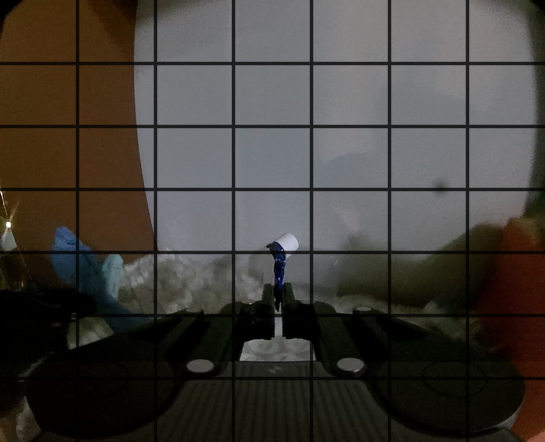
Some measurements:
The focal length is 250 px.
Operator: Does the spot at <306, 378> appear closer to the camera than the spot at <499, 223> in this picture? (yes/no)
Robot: yes
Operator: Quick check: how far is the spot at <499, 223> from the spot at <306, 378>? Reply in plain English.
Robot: The straight-line distance between the spot at <499, 223> and the spot at <306, 378> is 225 millimetres.
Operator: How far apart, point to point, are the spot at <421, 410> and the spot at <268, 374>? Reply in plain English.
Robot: The real-world distance between the spot at <421, 410> and the spot at <268, 374> is approximately 36 millimetres.
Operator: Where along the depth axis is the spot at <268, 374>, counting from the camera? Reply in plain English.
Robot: From the viewpoint of this photo, the spot at <268, 374> is 54 millimetres away.
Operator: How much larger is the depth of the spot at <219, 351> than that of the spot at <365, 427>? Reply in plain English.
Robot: The front-to-back separation from the spot at <365, 427> back to the spot at <219, 351> is 27 millimetres.
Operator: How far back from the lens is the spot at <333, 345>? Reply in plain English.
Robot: From the lens, the spot at <333, 345> is about 65 millimetres away.
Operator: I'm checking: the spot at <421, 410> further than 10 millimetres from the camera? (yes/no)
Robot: yes
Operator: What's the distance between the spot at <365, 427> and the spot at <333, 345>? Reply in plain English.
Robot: The distance of the spot at <365, 427> from the spot at <333, 345> is about 29 millimetres.
